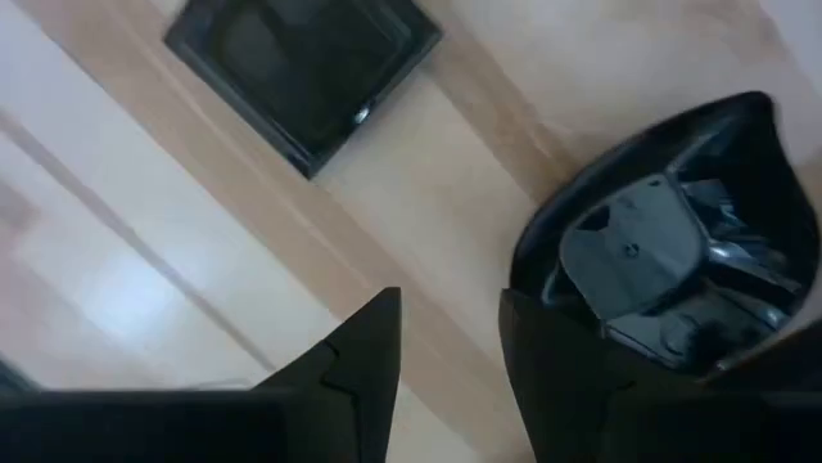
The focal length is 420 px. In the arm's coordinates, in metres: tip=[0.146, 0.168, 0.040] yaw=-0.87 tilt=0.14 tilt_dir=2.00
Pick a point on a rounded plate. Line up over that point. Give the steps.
Rounded plate: pixel (668, 259)
Spot straight below the gripper: (459, 240)
Gap right in the picture: about 0.064 m
Gap up in the picture: about 0.006 m (as if seen from straight overhead; perspective puts the point's pixel below the landing spot)
Picture right, in the arm's axes = (cos(yaw), sin(yaw)) = (cos(-0.87), sin(-0.87)) = (0.645, -0.764)
Picture up, in the arm's axes = (-sin(yaw), cos(yaw)) = (0.764, 0.645)
Move = gap right * picture right + gap up * picture up = 0.064 * (0.645, -0.764) + 0.006 * (0.764, 0.645) = (0.046, -0.045) m
Target = tip + move = (0.146, 0.168) + (0.046, -0.045) = (0.192, 0.123) m
Distance to move = sqrt(0.046^2 + (-0.045)^2) = 0.064 m
Lined up already (within 0.02 m)? 0.064 >= 0.02, so no
